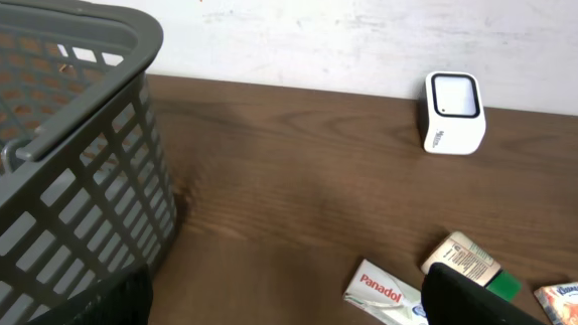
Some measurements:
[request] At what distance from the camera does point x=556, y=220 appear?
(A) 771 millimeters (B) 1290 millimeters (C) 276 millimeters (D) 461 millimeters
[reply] (D) 461 millimeters
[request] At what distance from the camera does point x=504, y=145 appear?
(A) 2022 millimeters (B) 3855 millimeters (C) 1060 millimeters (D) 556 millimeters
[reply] (D) 556 millimeters
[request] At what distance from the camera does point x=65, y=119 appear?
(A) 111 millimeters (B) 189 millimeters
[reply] (B) 189 millimeters
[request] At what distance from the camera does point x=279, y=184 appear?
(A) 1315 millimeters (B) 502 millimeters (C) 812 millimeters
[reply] (B) 502 millimeters
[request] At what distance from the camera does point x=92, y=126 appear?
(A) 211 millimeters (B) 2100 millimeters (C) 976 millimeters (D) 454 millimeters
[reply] (A) 211 millimeters
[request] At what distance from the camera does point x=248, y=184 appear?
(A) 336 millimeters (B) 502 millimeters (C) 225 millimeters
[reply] (B) 502 millimeters
